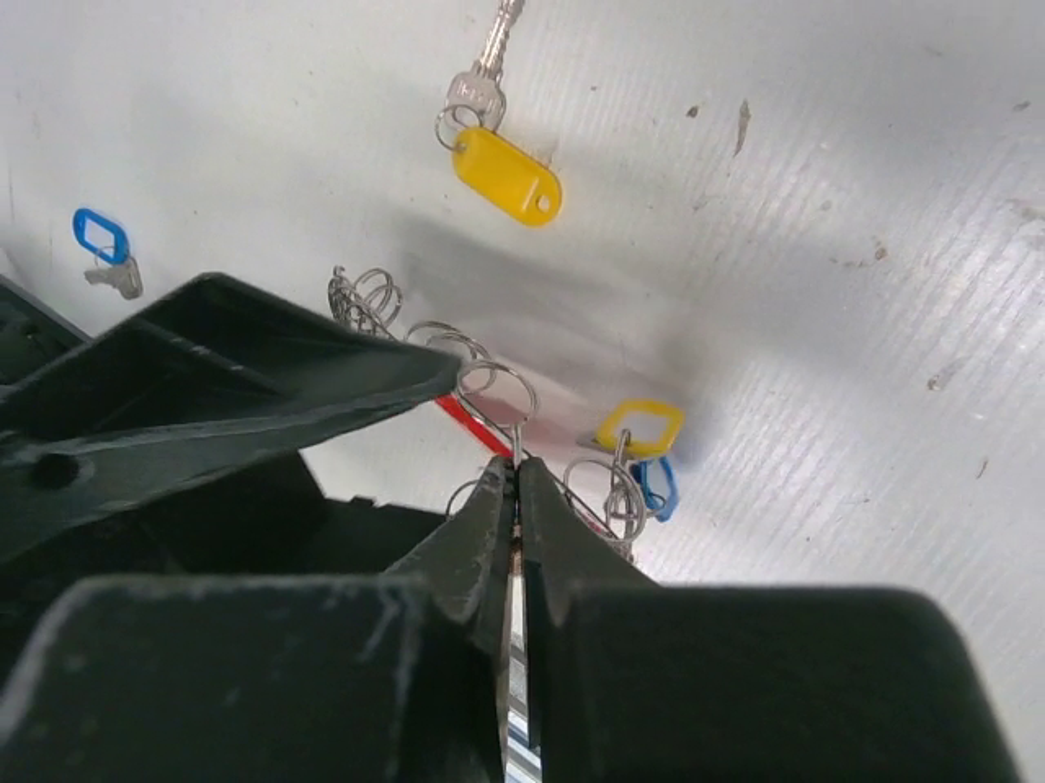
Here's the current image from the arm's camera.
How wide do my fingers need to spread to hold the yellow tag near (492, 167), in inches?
0.8 in
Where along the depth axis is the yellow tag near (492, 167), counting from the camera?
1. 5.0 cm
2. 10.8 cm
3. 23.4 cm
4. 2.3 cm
3
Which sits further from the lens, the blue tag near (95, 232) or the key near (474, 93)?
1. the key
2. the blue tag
2
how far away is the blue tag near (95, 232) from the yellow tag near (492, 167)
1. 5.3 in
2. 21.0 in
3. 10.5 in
3
